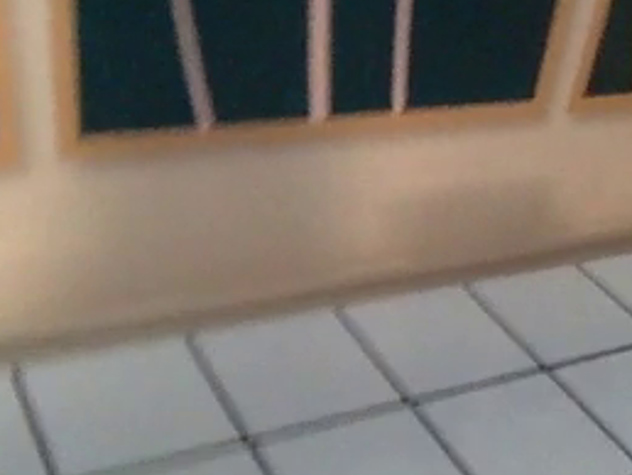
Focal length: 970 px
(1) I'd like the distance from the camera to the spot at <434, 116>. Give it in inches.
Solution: 25.1 in
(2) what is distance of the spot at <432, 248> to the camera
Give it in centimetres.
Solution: 69.1 cm
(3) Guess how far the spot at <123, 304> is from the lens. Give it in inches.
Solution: 23.7 in
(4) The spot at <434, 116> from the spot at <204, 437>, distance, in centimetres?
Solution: 26.0 cm
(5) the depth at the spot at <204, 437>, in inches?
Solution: 20.1 in
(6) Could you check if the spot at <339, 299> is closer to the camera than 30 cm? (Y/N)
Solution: N
